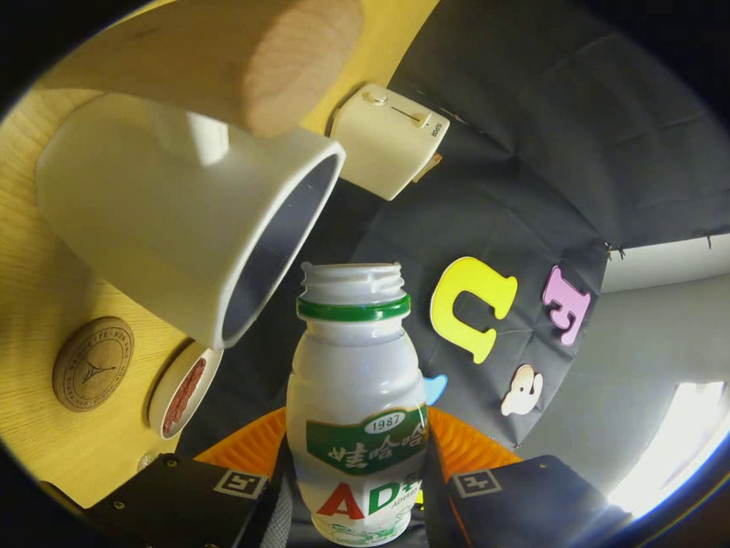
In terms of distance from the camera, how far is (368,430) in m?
0.08

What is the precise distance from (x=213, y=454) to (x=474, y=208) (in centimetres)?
102.9

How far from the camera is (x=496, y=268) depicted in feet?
3.06

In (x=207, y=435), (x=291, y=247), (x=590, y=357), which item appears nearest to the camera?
(x=291, y=247)

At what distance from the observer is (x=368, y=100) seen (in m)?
0.40

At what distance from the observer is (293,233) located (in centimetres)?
12.0

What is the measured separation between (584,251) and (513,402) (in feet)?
2.96

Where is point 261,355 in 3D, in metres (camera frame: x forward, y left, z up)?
(0.695, 0.279, -0.249)

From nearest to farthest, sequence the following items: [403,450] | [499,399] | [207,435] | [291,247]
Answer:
[403,450]
[291,247]
[207,435]
[499,399]

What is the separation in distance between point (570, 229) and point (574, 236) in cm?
5.2

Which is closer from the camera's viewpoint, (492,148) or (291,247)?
(291,247)

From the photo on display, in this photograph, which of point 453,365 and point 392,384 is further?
point 453,365

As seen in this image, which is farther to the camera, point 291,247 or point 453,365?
point 453,365

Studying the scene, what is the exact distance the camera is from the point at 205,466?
5.9cm

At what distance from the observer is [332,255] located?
0.79 metres

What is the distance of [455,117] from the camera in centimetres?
87.1

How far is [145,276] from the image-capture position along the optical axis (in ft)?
0.15

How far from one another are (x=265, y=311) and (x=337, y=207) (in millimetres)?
398

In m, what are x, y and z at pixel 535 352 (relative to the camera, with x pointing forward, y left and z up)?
(0.949, -0.691, -0.349)

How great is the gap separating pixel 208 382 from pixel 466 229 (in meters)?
0.89

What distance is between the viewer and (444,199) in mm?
905

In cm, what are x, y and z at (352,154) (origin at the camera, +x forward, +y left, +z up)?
(51.5, 2.5, 27.2)

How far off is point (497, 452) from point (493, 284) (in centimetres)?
93.4
